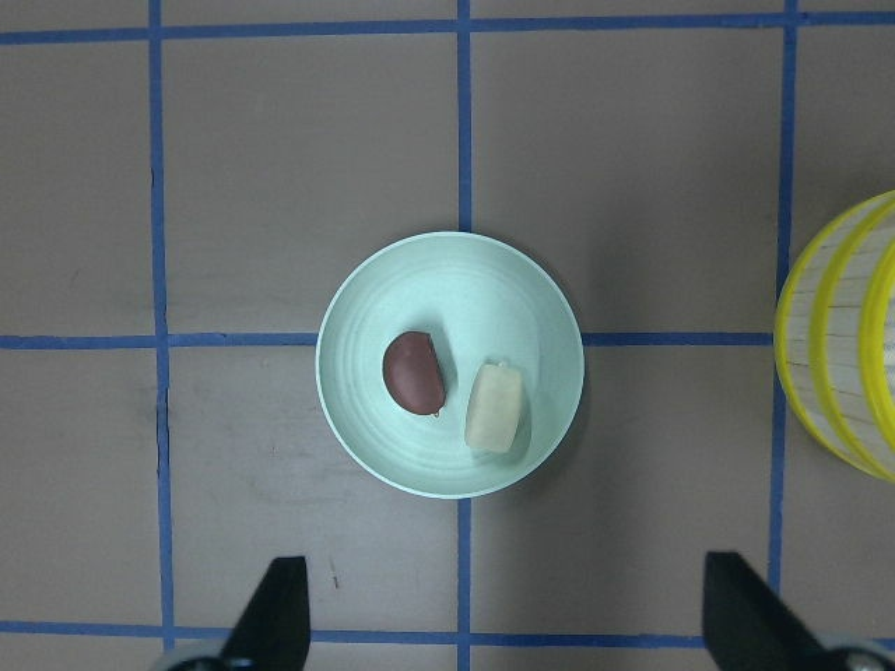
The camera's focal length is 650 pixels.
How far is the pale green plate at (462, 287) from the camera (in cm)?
48.7
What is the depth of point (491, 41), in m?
0.49
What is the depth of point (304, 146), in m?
0.50
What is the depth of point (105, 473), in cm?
52.3
